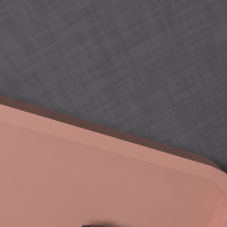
[request] Which is farther from the spot the photo was taken from, the surface at (x=109, y=211) or the surface at (x=173, y=19)? Answer in a sentence.
[reply] In this photo, of the surface at (x=109, y=211) and the surface at (x=173, y=19), the more distant one is the surface at (x=109, y=211).
[request] Which is farther from the spot the photo was taken from, the surface at (x=2, y=16) or the surface at (x=130, y=206)? Answer in a sentence.
[reply] In this photo, of the surface at (x=2, y=16) and the surface at (x=130, y=206), the more distant one is the surface at (x=130, y=206).
[request] What's the z-distance of the tray seen at (x=15, y=184) from the camera? Answer in a sentence.
[reply] From where the picture was taken, the tray seen at (x=15, y=184) is about 120 millimeters away.
